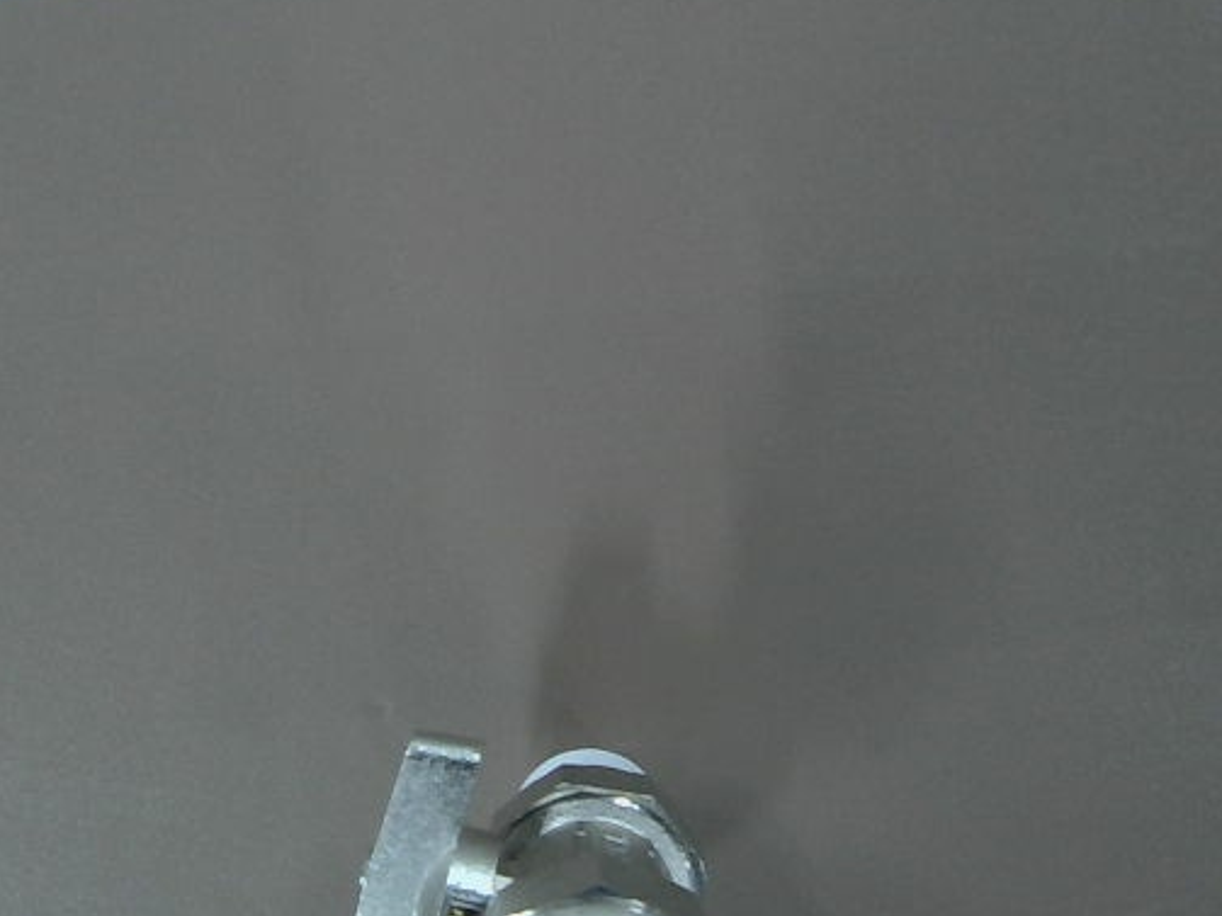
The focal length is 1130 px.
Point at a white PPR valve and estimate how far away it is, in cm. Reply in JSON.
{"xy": [576, 897], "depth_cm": 16.7}
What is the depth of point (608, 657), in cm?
24.1
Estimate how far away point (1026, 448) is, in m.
0.239
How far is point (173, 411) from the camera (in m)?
0.239
